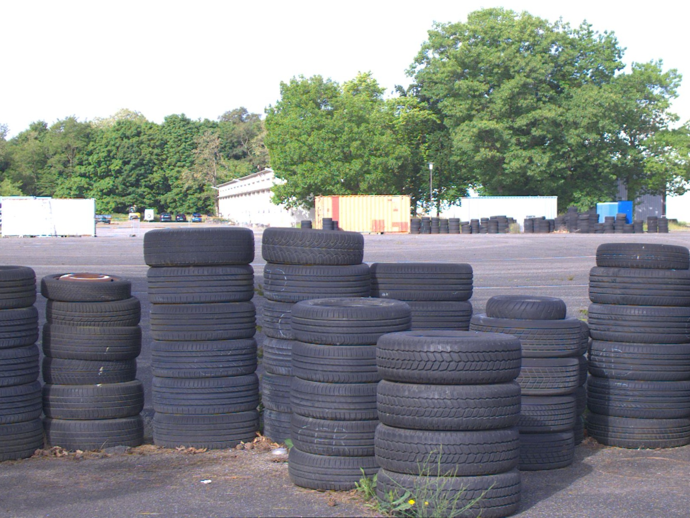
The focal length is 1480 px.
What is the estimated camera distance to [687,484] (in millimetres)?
7998

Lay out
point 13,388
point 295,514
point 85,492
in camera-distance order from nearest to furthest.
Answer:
point 295,514, point 85,492, point 13,388

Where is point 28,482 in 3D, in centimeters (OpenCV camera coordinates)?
(-175, 123, 817)

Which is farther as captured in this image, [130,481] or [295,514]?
[130,481]

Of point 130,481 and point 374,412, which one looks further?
point 130,481

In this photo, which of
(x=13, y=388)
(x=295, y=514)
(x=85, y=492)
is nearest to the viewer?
(x=295, y=514)

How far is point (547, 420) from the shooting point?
8.01 meters

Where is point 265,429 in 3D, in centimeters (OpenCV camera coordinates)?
(-47, 101, 883)

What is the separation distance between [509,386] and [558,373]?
1.45 m

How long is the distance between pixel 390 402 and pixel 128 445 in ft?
7.96

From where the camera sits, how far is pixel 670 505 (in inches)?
289

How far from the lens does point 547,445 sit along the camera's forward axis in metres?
7.98

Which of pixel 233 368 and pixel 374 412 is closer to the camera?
pixel 374 412

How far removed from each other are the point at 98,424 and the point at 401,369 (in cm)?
263

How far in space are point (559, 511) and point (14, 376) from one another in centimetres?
323

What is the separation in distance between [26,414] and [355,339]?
2.30 metres

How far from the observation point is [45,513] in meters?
7.23

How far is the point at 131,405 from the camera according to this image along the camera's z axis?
8748mm

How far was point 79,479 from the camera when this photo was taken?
26.7ft

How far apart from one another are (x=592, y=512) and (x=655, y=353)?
5.93 feet

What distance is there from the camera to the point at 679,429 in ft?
28.5

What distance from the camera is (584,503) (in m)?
7.46

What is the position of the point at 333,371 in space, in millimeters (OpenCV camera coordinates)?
(-58, 552, 7350)
